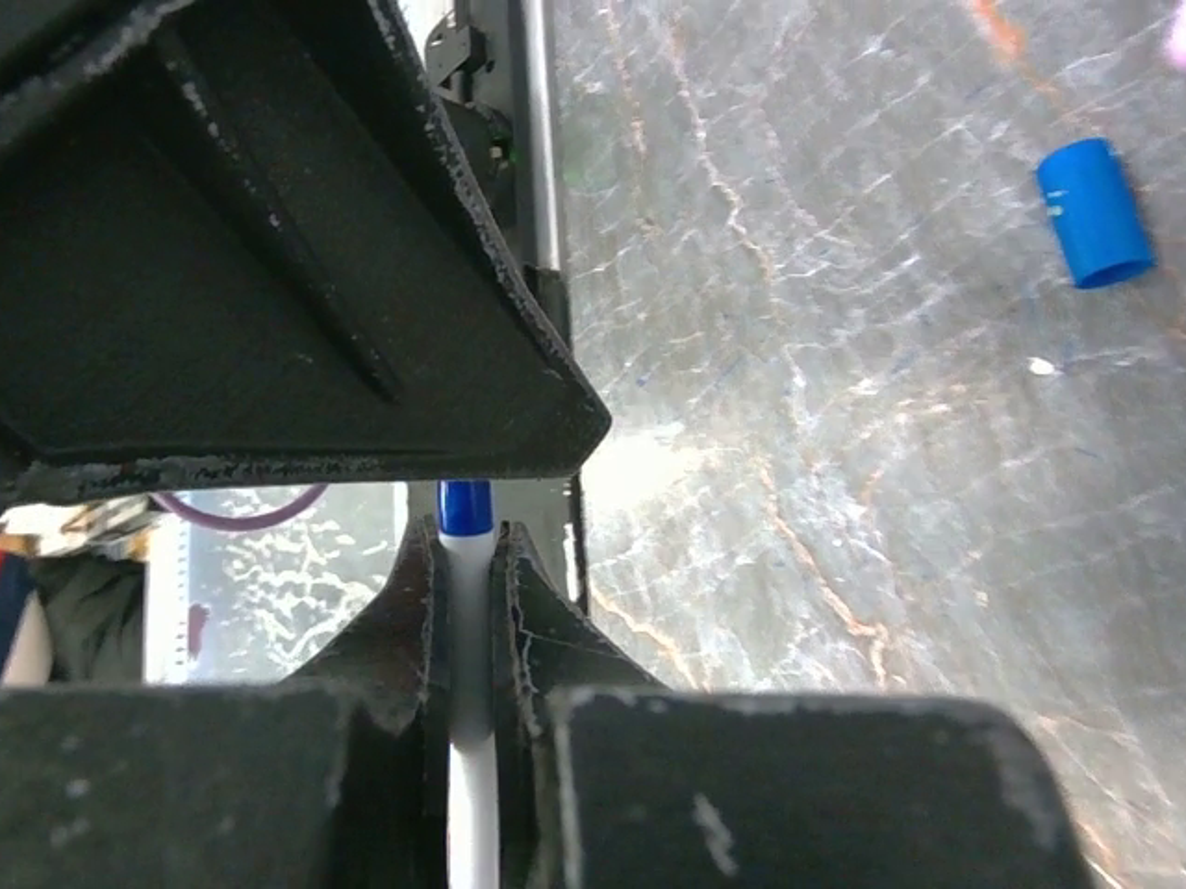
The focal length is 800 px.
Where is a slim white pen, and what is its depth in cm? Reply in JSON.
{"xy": [469, 780], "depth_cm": 10.9}
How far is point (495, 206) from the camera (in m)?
0.35
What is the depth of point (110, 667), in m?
0.84
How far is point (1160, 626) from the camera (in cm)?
17.1
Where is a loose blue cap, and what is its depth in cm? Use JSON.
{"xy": [1096, 212], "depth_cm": 17.5}
